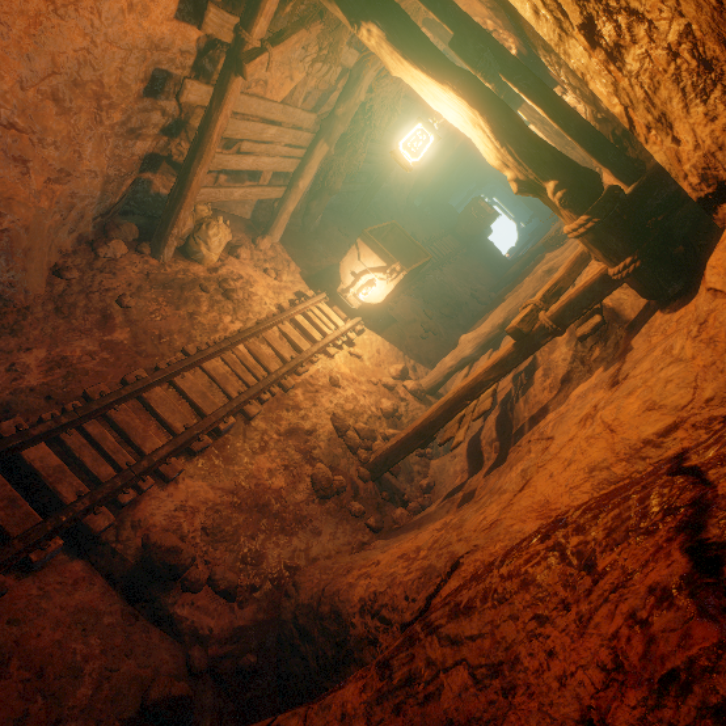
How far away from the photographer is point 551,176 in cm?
324

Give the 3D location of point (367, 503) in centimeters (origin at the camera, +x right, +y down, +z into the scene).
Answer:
(5, 175, 525)

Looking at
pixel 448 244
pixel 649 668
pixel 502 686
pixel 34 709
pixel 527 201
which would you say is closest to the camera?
pixel 649 668

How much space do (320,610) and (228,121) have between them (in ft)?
17.7

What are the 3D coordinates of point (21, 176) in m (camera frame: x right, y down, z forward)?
(-3.13, -1.71, 3.77)

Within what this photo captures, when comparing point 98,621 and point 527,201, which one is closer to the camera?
point 98,621

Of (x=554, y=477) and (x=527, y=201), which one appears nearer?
(x=554, y=477)

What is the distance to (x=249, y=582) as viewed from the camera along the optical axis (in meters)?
3.72

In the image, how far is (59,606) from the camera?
2866 millimetres

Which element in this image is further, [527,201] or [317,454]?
[527,201]

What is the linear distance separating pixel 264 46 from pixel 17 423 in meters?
4.22

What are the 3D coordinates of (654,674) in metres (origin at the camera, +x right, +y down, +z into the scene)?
(0.83, 0.88, 1.22)

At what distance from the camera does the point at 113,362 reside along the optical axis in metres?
4.41

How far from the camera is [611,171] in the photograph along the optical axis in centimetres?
361

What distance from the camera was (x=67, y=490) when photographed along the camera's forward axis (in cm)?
327

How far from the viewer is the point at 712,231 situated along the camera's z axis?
10.0ft

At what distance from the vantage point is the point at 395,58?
3.42m

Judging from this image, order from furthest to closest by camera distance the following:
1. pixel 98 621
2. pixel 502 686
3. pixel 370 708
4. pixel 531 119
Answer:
1. pixel 531 119
2. pixel 98 621
3. pixel 370 708
4. pixel 502 686

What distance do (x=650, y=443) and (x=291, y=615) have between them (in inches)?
121

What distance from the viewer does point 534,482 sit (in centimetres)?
307

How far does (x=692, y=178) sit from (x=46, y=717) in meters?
4.56

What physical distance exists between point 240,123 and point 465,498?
17.2ft

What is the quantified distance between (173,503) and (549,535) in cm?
322
